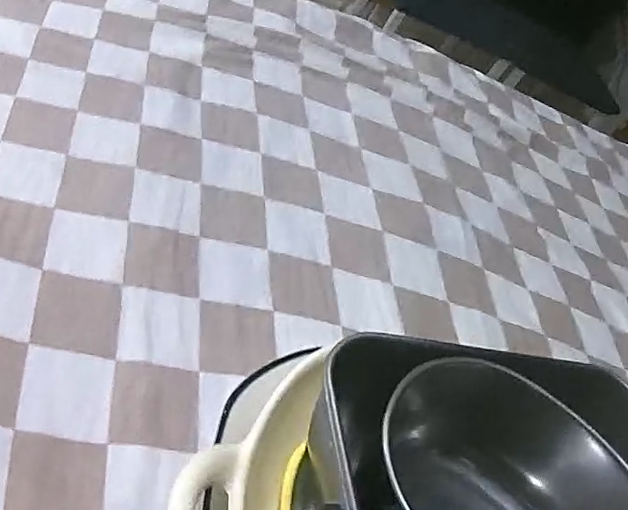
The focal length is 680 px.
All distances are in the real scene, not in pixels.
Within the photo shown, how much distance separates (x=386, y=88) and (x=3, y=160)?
0.31m

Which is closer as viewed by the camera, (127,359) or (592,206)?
(127,359)

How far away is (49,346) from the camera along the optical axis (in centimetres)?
26.6

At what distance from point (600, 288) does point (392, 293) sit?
0.688 ft

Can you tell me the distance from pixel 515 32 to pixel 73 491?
1.97 metres

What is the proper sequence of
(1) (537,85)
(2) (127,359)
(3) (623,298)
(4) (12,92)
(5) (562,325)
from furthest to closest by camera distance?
1. (1) (537,85)
2. (3) (623,298)
3. (5) (562,325)
4. (4) (12,92)
5. (2) (127,359)

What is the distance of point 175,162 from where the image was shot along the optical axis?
373 millimetres

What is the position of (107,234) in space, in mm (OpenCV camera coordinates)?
(-100, -12, 319)

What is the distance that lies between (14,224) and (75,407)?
3.90 inches

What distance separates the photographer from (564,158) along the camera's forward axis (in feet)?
2.02

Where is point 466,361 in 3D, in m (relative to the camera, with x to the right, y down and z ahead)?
(0.045, 0.031, 0.198)

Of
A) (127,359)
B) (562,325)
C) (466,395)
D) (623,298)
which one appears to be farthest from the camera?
(623,298)

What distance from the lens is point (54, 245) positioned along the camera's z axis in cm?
30.1

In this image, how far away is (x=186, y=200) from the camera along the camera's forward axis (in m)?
0.36

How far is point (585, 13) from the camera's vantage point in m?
2.04

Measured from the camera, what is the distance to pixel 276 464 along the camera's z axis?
0.21 m

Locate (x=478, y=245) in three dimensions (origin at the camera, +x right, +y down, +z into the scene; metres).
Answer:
(0.110, -0.008, 0.448)

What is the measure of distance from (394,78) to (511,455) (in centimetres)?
40.6

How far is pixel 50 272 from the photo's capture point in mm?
290

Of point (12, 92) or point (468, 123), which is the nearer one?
point (12, 92)

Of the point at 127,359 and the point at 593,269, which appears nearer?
the point at 127,359

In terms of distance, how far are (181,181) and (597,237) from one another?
1.184 feet

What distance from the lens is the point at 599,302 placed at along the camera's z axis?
1.573ft
